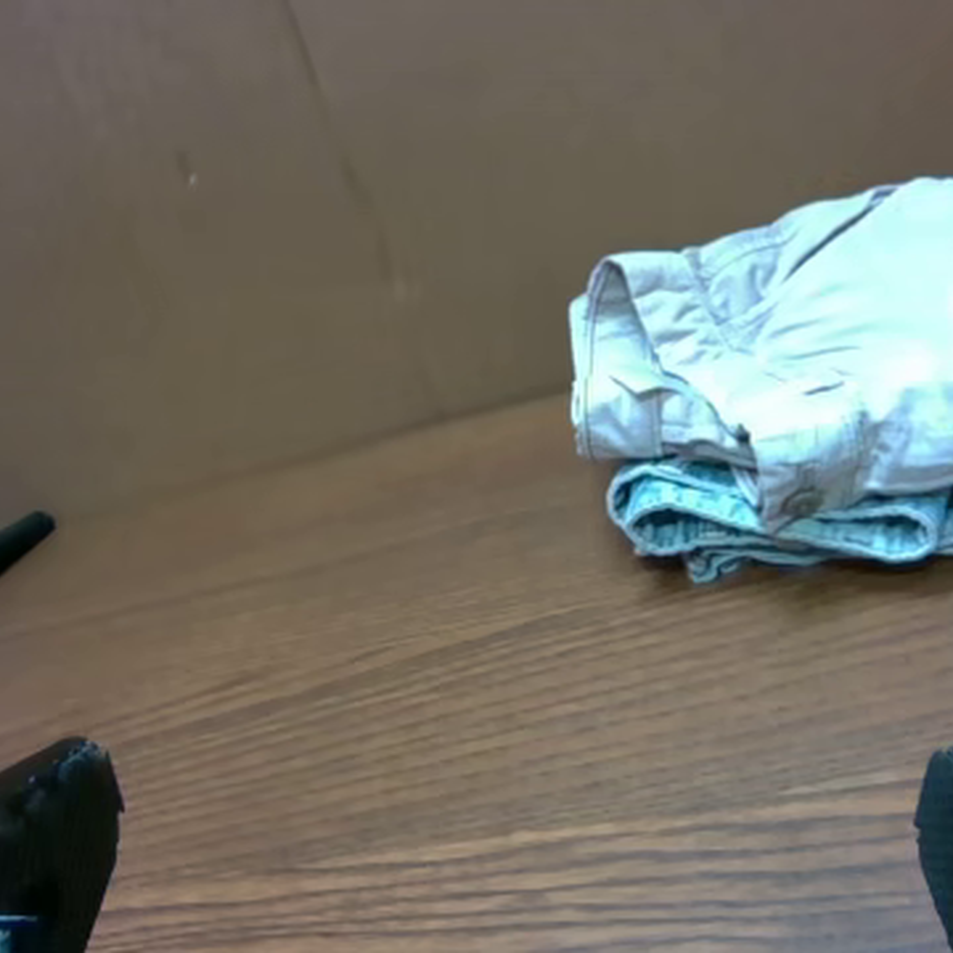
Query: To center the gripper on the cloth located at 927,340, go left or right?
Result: right
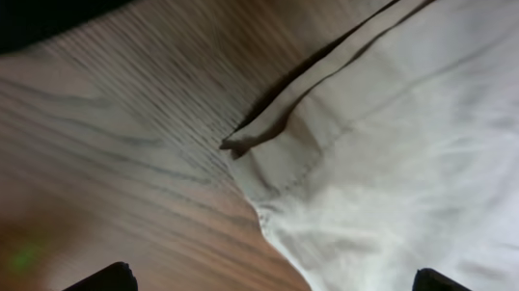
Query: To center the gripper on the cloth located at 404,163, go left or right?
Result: right
